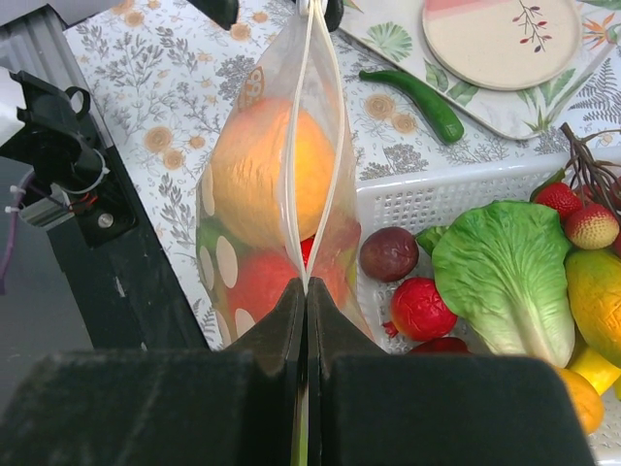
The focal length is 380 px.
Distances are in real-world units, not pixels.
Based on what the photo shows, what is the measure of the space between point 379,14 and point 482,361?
612 millimetres

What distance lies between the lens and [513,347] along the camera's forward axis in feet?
1.140

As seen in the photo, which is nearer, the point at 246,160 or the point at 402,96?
the point at 246,160

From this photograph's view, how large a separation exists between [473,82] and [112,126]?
0.492 meters

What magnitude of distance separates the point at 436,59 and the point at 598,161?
10.16 inches

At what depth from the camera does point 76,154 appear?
424mm

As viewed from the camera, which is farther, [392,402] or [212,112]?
[212,112]

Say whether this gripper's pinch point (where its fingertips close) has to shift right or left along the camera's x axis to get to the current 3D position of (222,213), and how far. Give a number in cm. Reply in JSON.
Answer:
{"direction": "left", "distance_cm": 4.0}

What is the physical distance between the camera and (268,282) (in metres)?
0.166

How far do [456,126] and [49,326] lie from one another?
1.804ft

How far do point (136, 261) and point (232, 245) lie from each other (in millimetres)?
344

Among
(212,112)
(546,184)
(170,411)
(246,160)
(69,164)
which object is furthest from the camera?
(212,112)

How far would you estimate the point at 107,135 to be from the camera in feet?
1.722

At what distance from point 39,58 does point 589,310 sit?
768 mm

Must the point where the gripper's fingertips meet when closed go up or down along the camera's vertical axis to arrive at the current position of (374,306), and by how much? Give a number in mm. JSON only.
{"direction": "down", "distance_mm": 57}

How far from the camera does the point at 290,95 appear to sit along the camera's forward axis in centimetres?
15.0

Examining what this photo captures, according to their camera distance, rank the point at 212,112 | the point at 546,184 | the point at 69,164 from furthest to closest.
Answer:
1. the point at 212,112
2. the point at 69,164
3. the point at 546,184

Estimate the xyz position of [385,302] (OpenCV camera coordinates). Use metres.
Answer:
(0.083, 0.072, 0.424)

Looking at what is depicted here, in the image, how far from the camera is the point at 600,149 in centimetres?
35.6

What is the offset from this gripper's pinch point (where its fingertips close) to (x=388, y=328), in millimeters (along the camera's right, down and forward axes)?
(81, 75, 243)

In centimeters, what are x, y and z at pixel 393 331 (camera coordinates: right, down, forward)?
(8.5, 9.7, 39.2)

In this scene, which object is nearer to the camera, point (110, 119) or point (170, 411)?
point (170, 411)

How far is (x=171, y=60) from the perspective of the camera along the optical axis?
55.3cm

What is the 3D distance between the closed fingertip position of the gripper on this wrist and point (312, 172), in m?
0.046

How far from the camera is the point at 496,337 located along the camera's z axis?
1.152ft

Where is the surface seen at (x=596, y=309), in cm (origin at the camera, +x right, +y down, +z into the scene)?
(23.1, 5.8, 30.6)

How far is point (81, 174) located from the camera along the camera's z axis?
0.456 metres
